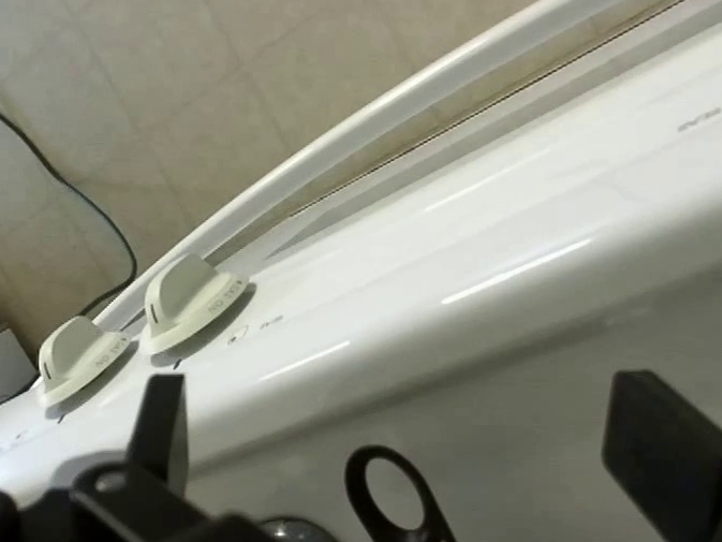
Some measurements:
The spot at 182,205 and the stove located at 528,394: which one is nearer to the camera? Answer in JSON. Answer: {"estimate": "stove located at 528,394"}
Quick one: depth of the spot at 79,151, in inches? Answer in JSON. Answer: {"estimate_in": 57.0}
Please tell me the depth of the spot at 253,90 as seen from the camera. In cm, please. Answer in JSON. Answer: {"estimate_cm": 128.3}
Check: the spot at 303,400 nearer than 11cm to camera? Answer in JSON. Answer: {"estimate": false}
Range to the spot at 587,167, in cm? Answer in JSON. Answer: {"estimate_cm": 25.2}
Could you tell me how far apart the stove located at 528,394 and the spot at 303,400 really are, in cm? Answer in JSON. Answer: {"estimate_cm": 7.0}
